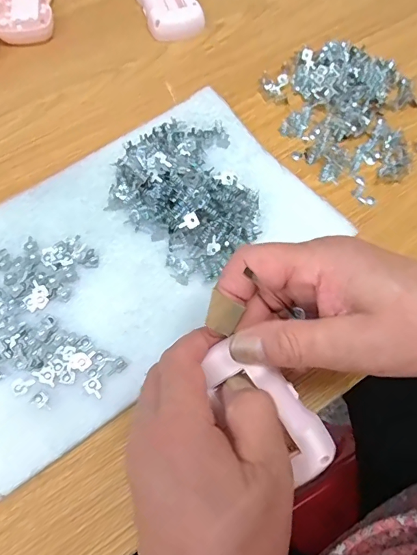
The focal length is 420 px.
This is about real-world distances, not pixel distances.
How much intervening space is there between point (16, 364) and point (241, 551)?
19.0 cm

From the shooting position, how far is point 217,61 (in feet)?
1.387

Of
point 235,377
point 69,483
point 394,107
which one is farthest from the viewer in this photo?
point 394,107

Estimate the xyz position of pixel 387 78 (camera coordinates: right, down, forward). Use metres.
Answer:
(0.164, -0.181, 0.403)

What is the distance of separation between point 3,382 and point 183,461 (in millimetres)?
157

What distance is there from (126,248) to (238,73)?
21.9 cm

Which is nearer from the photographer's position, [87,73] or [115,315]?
[115,315]

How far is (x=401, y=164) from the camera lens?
1.202 ft

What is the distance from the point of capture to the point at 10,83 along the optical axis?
396mm

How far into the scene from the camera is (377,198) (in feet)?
1.161

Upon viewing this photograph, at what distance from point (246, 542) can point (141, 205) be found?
23.7cm

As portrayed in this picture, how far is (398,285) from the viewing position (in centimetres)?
19.1

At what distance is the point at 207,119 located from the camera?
1.216ft

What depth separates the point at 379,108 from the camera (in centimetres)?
39.3

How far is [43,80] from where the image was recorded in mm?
399

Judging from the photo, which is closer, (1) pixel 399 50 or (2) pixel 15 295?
(2) pixel 15 295

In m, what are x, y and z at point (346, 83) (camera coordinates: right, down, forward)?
(0.125, -0.174, 0.397)

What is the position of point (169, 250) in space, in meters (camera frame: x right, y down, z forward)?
(-0.029, -0.019, 0.312)

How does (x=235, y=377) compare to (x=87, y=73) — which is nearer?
(x=235, y=377)

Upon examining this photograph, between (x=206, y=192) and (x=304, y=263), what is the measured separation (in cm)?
13.8

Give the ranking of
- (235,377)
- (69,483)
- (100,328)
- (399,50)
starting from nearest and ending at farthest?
1. (235,377)
2. (69,483)
3. (100,328)
4. (399,50)

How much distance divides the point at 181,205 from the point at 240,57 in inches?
7.99

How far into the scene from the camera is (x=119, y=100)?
39.5 cm
